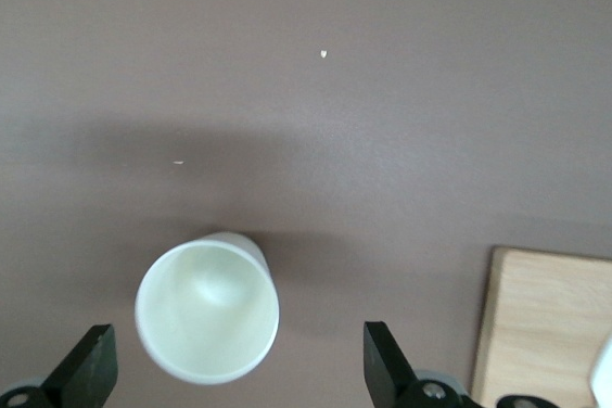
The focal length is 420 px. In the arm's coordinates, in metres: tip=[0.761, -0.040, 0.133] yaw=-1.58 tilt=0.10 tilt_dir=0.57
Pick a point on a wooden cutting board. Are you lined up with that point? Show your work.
Wooden cutting board: pixel (548, 309)
Spot straight below the gripper: (260, 254)
Offset right in the image ≈ 0.193 m
Offset up in the image ≈ -0.037 m
Image right, in the arm's axes = (cos(yaw), sin(yaw)) = (cos(-1.58), sin(-1.58)) = (-0.009, -1.000)
Image up, in the arm's axes = (-sin(yaw), cos(yaw)) = (1.000, -0.009)
Move = offset right · image right + offset up · image up = 0.193 · (-0.009, -1.000) + (-0.037) · (1.000, -0.009) = (-0.039, -0.193) m
New position = tip + move = (0.761, -0.040) + (-0.039, -0.193) = (0.722, -0.233) m
Length of the move = √((-0.039)² + (-0.193)²) = 0.197 m
Lined up (within 0.02 m)? 0.197 ≥ 0.02, so no
